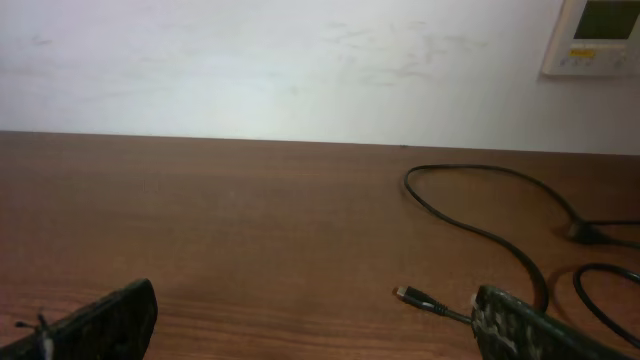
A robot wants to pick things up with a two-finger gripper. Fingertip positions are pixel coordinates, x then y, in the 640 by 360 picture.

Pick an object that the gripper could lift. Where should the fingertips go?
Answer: [[556, 273], [595, 286]]

